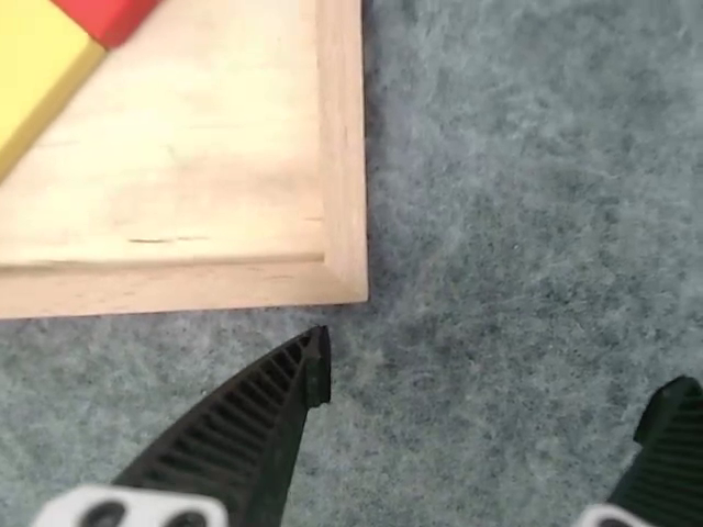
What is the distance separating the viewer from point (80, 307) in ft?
0.395

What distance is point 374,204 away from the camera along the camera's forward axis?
130 mm

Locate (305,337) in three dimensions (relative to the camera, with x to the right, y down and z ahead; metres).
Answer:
(-0.014, 0.018, 0.120)

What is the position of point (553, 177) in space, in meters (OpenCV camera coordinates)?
(0.051, -0.023, 0.133)

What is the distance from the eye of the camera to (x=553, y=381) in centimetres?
14.1

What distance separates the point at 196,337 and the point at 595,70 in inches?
4.96

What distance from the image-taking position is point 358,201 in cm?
12.4

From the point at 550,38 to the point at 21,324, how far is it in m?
0.154

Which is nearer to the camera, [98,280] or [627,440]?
[98,280]

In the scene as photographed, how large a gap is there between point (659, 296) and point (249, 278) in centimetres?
11.3

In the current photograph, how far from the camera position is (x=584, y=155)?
0.435ft

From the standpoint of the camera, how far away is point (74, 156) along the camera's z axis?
122mm

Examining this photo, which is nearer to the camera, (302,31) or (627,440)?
(302,31)

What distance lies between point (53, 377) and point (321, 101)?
99mm

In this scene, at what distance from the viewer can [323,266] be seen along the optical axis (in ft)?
0.414

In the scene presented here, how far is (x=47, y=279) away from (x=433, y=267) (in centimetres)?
9.6

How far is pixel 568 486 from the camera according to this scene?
0.146 meters

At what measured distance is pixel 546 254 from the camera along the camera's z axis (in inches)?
5.34

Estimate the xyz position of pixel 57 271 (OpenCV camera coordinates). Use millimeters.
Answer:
(-75, 2, 123)

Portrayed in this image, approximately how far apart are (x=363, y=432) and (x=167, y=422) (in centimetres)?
5.3
